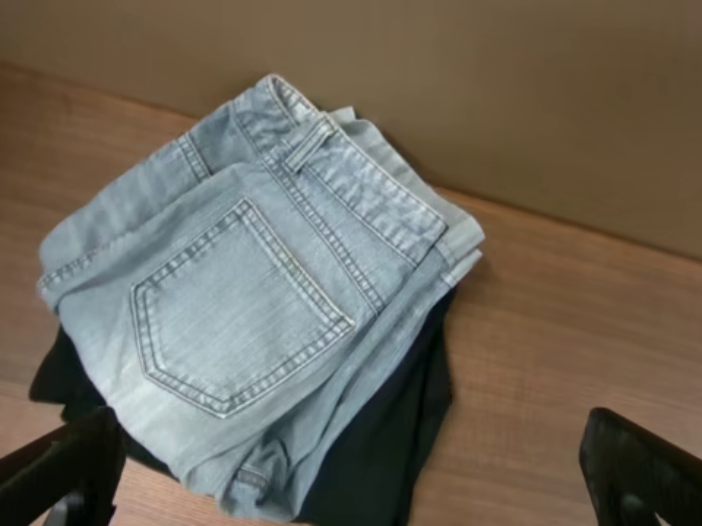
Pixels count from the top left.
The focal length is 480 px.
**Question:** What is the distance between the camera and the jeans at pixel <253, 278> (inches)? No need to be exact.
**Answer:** approximately 14 inches

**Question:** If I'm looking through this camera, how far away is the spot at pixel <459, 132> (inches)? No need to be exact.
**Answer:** approximately 14 inches

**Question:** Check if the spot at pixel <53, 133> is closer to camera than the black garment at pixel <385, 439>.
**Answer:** nope

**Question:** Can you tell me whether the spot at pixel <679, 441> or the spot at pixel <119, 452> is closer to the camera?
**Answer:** the spot at pixel <119, 452>

